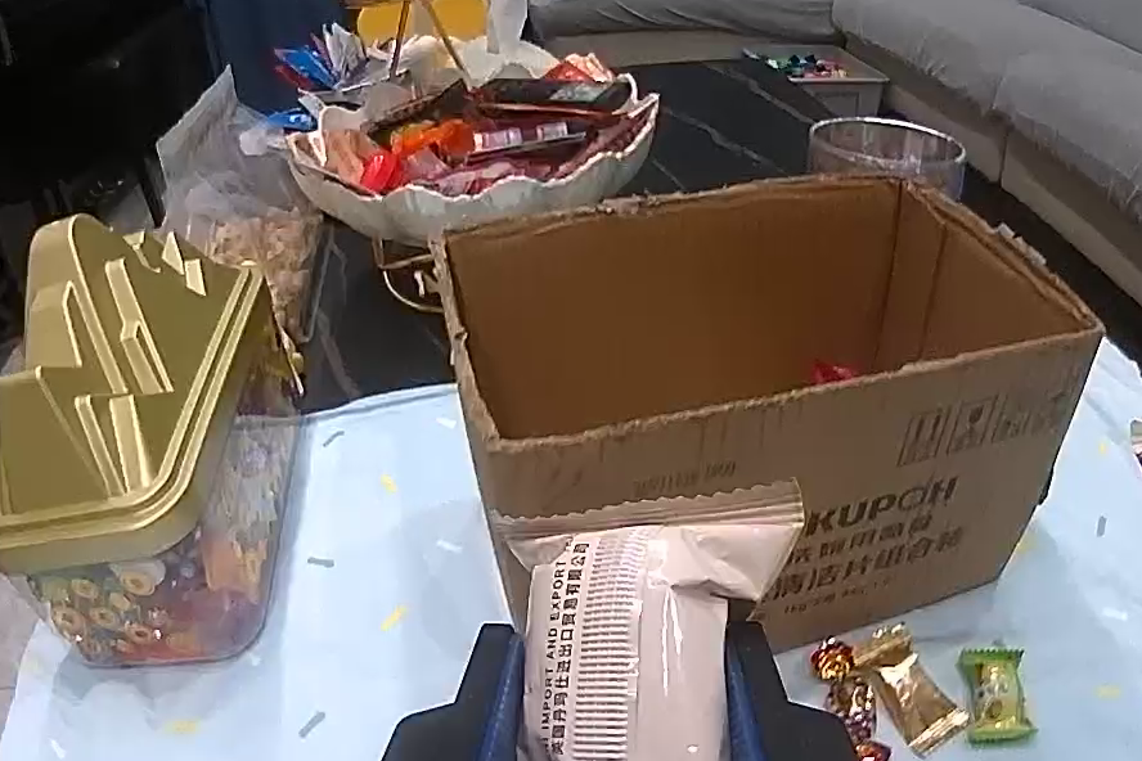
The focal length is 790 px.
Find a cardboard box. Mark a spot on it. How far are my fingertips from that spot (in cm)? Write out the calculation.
Where the fingertips would meet: at (616, 651), depth ≈ 13.1 cm
Cardboard box: at (630, 346), depth ≈ 37.9 cm
Forward = object depth − fingertip depth = 37.9 − 13.1 = 24.8 cm
Right of the fingertips ≈ 0.6 cm
Down from the fingertips ≈ -8.3 cm
Total distance = √(forward² + right² + down²) = √(24.8² + 0.6² + (-8.3)²) = 26.2 cm
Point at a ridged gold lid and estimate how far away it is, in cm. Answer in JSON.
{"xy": [145, 341], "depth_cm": 30.7}
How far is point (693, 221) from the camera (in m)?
0.345
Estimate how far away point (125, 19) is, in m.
1.608
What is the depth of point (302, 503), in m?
0.412
